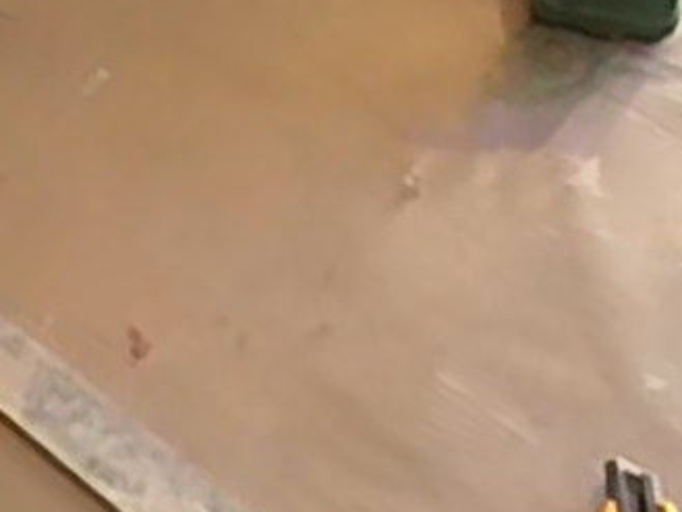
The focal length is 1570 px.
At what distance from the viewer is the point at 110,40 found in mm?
823

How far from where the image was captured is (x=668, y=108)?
0.867 meters

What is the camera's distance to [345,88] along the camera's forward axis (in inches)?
32.39

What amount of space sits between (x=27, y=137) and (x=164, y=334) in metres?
0.144

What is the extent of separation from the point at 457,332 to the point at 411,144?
0.427 ft

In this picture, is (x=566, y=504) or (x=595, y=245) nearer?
(x=566, y=504)

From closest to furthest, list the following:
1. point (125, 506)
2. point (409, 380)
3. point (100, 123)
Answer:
point (125, 506) < point (409, 380) < point (100, 123)

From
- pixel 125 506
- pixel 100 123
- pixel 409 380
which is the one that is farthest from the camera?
pixel 100 123

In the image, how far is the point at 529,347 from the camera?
0.730m

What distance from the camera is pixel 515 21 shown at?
2.862 feet

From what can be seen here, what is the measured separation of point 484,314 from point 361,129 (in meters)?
0.132

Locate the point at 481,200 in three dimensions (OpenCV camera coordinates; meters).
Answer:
(0.069, -0.028, 0.792)

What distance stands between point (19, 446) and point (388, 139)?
27.0 centimetres

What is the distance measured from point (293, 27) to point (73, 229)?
7.38 inches

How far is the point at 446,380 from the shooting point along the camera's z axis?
0.708 m

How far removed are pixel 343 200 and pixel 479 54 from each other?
127mm

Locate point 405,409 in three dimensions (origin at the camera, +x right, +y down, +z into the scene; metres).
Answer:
(0.027, 0.066, 0.687)

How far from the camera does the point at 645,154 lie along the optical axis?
831 mm

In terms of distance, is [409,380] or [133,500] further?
[409,380]

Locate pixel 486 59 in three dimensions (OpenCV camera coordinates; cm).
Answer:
(7.6, -10.4, 84.4)

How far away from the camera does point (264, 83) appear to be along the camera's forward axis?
2.662ft

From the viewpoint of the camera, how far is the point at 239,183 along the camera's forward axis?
763 millimetres

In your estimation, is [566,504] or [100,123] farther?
[100,123]
